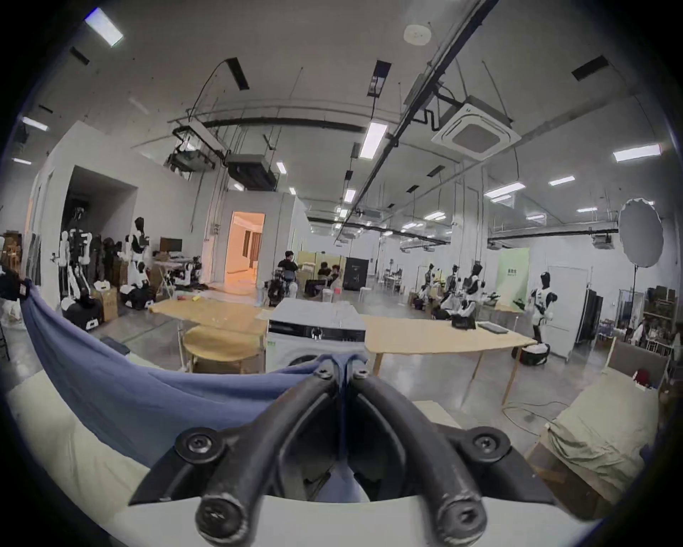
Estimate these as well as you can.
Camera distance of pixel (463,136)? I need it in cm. 213.1 cm
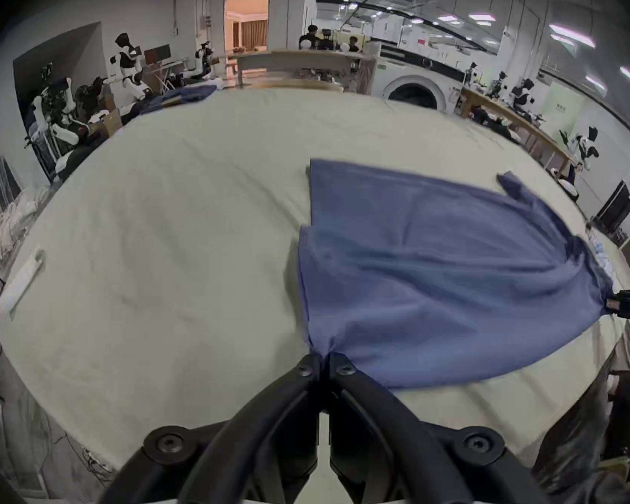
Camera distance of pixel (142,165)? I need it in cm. 31.2 cm
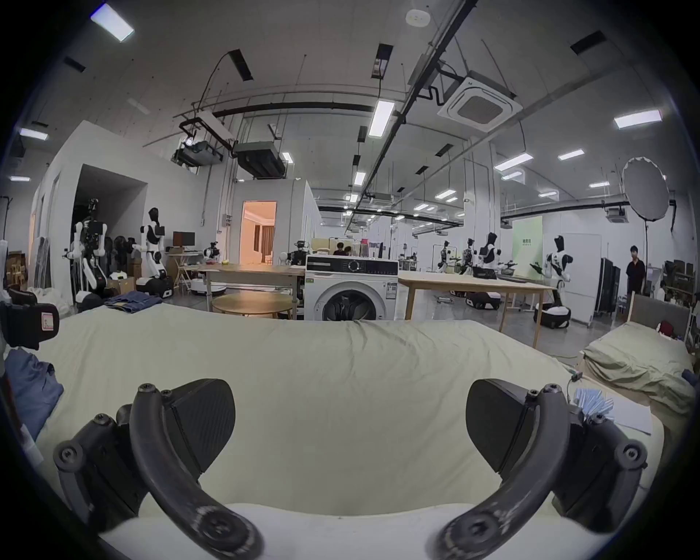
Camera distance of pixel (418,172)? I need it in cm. 848.1 cm
